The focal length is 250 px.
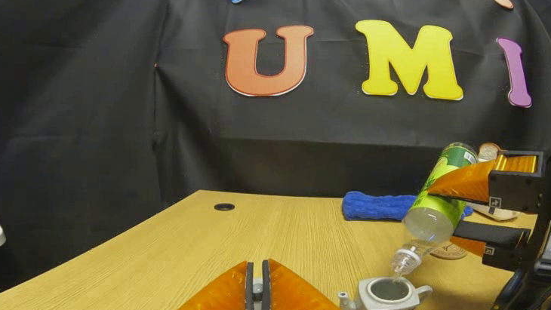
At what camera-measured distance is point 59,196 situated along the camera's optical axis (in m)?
0.523

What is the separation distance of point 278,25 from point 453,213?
2.790ft

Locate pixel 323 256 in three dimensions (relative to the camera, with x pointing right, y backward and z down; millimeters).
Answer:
(84, -367, 193)

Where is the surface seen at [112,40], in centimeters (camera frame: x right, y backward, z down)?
(-57.8, -63.2, -48.5)

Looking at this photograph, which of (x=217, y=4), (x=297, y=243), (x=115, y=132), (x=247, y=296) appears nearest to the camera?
(x=247, y=296)

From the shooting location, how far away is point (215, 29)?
2.675 ft

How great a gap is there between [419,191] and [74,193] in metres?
1.112

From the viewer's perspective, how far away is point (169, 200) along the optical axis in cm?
88.5

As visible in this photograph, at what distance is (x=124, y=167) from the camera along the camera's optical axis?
2.429ft

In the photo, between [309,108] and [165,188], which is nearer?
[309,108]

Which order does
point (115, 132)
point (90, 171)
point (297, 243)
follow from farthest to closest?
1. point (115, 132)
2. point (90, 171)
3. point (297, 243)

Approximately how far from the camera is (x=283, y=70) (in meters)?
0.758

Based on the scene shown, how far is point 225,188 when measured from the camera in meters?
0.844

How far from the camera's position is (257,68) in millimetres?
780

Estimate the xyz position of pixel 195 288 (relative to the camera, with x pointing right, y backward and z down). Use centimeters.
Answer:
(-10.2, -25.8, 19.9)

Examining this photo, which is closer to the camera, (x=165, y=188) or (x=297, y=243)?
(x=297, y=243)

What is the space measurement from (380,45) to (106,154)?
1.002 meters

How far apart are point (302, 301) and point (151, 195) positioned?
2.951ft

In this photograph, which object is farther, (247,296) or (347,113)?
(347,113)

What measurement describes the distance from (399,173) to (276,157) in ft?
1.300

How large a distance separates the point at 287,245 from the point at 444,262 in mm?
292

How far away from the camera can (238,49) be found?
799 millimetres

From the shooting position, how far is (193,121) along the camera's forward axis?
0.835 meters
